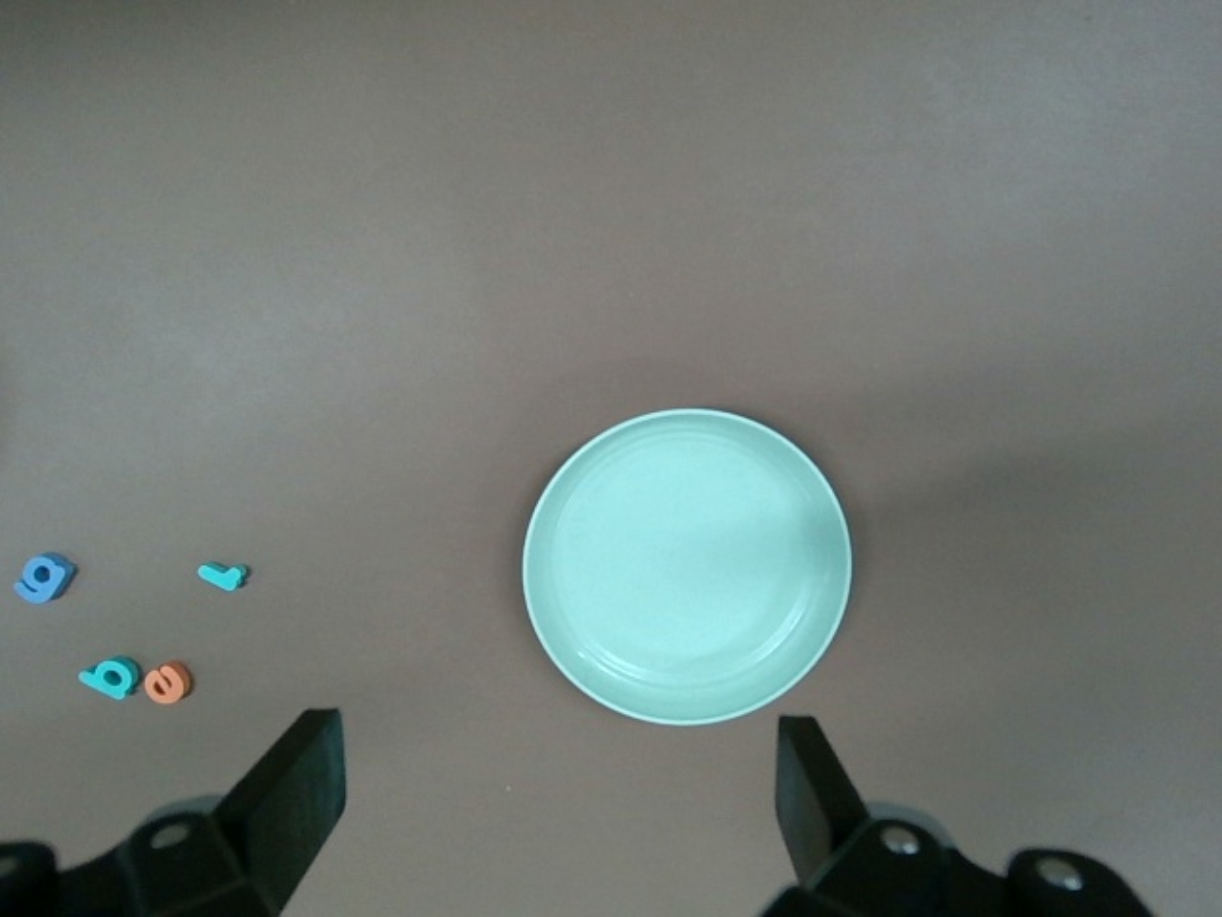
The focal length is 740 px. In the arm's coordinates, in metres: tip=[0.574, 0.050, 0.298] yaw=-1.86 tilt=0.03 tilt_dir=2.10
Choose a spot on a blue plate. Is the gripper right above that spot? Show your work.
Blue plate: at (690, 554)
Going straight down, the gripper lands at: (603, 493)
Gap right in the image ≈ 0.053 m
Gap up in the image ≈ -0.039 m
Image right, in the arm's axes = (cos(yaw), sin(yaw)) = (cos(-1.86), sin(-1.86)) = (-0.285, -0.958)
Image up, in the arm's axes = (-sin(yaw), cos(yaw)) = (0.958, -0.285)
Move = gap right × image right + gap up × image up = 0.053 × (-0.285, -0.958) + (-0.039) × (0.958, -0.285) = (-0.052, -0.040) m
Target = tip + move = (0.574, 0.050) + (-0.052, -0.040) = (0.522, 0.010) m
Length of the move = √((-0.052)² + (-0.040)²) = 0.066 m
Lined up (within 0.02 m)? 0.066 ≥ 0.02, so no
